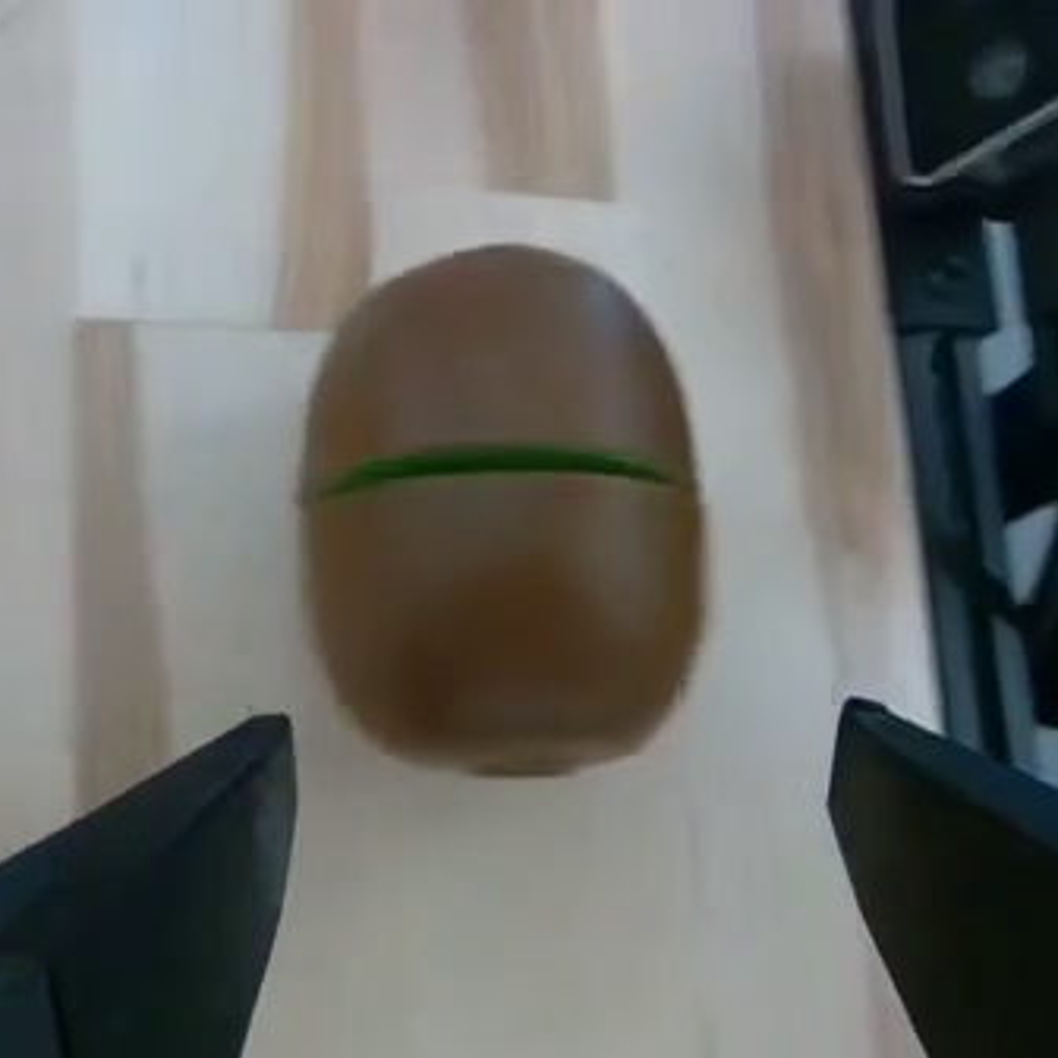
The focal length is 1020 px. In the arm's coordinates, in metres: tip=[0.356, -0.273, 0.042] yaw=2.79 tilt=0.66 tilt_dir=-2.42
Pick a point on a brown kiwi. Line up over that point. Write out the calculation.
Brown kiwi: at (508, 508)
Going straight down, the gripper lands at: (529, 758)
Error right in the picture ≈ -0.006 m
Error up in the picture ≈ 0.025 m
Picture right, in the arm's axes = (cos(yaw), sin(yaw)) = (cos(2.79), sin(2.79)) = (-0.939, 0.344)
Picture up, in the arm's axes = (-sin(yaw), cos(yaw)) = (-0.344, -0.939)
Move = error right × picture right + error up × picture up = -0.006 × (-0.939, 0.344) + 0.025 × (-0.344, -0.939) = (-0.003, -0.026) m
Target = tip + move = (0.356, -0.273) + (-0.003, -0.026) = (0.353, -0.299) m
Length of the move = √((-0.003)² + (-0.026)²) = 0.026 m
Already lined up (within 0.02 m)? 0.026 ≥ 0.02, so no
